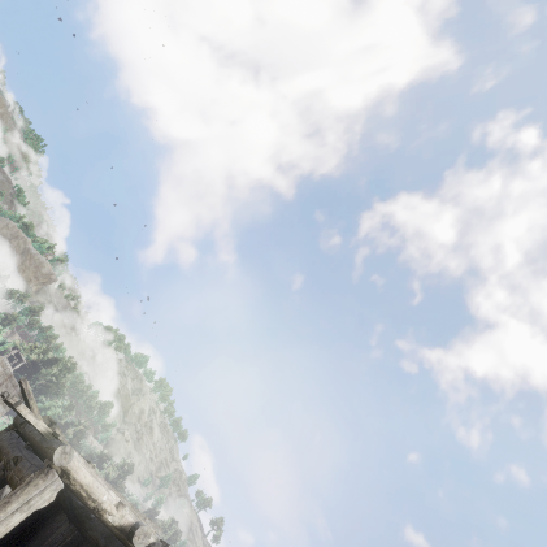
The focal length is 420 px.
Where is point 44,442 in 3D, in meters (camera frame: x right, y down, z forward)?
(-3.95, 2.85, 6.85)

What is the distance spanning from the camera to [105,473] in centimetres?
6199

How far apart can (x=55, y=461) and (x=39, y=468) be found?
1.44 ft

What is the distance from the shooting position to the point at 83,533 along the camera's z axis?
330 inches

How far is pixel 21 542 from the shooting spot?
30.9ft

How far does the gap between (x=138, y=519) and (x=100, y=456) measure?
221 feet

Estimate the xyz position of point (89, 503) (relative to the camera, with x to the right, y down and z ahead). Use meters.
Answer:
(-3.02, 3.65, 6.60)

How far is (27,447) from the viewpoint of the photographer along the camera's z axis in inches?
315

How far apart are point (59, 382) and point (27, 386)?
73.3 metres

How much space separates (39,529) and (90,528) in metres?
2.31

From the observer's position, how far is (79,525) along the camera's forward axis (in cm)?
871

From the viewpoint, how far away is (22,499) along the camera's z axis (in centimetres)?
596

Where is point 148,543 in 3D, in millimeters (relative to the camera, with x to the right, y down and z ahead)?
(-2155, 4451, 7034)

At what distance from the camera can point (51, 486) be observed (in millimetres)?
6226

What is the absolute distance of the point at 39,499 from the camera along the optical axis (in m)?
6.10

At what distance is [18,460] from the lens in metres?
7.30
